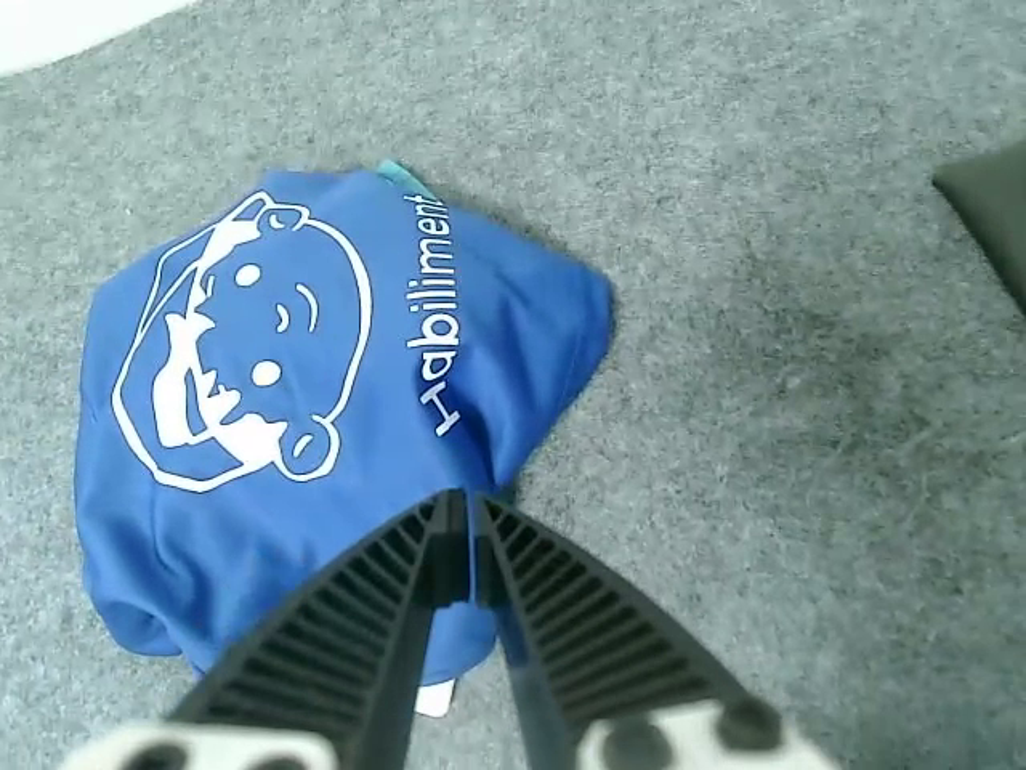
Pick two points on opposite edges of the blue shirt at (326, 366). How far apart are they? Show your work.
True size ~ 22.4 cm
Edge pixels: (77, 520), (529, 242)
Apparent size = sqrt((529 - 77)**2 + (520 - 242)**2) = 531 px
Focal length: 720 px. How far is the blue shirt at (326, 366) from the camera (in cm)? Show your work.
Depth = focal length * true size / apparent size = 720 * 22.4 / 531 = 30.4 cm
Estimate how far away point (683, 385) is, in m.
0.313
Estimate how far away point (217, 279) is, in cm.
30.7
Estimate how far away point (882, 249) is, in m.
0.304
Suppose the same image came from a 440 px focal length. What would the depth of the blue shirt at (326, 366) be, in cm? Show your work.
Depth = focal length * true size / apparent size = 440 * 22.4 / 531 = 18.6 cm
